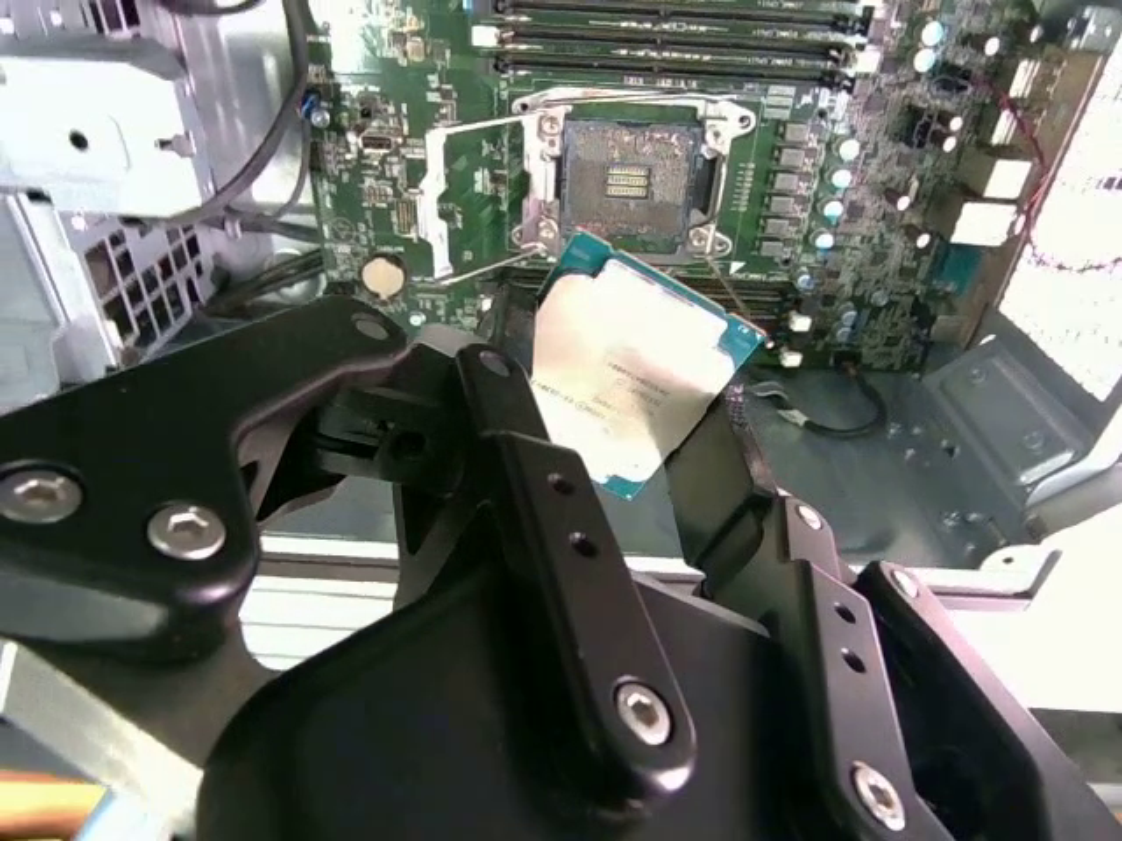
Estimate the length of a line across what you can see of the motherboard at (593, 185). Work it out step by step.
Actual size: about 30.4 cm
Endpoints: (314, 185), (1029, 185)
Size in the image = 1029 - 314 = 715 px
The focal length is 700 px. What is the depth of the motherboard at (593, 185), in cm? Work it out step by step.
Distance = focal length * actual size / size in the image = 700 * 30.4 / 715 = 29.8 cm
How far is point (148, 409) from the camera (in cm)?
7.2
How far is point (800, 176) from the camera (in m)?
0.305
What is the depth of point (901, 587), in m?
0.110
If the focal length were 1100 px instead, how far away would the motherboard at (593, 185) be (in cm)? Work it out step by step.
Distance = focal length * actual size / size in the image = 1100 * 30.4 / 715 = 46.8 cm
